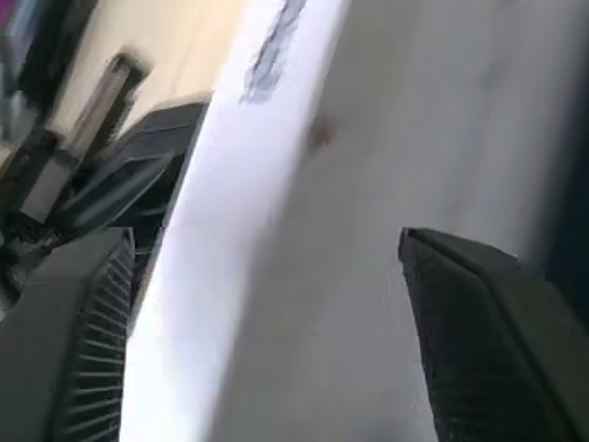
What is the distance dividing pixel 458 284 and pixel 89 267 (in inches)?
1.70

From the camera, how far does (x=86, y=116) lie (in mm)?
191

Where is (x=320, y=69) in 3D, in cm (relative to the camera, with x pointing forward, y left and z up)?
(12.2, -0.4, 2.7)

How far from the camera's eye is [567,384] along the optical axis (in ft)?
0.215

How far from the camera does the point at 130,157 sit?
0.553ft

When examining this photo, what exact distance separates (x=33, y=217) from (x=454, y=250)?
12.0cm

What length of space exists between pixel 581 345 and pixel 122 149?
130 millimetres

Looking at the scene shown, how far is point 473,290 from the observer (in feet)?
0.257

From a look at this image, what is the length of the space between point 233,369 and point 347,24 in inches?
2.56

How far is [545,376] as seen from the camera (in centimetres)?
6.6

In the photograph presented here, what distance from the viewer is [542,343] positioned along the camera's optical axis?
7.0 cm

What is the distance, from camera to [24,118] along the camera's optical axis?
0.198 metres

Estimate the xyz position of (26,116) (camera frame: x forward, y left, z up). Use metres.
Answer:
(0.199, 0.082, 0.032)

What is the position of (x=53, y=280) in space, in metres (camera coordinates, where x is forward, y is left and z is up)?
(0.074, 0.027, -0.007)

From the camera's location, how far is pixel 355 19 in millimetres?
126

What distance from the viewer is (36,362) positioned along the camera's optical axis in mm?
62
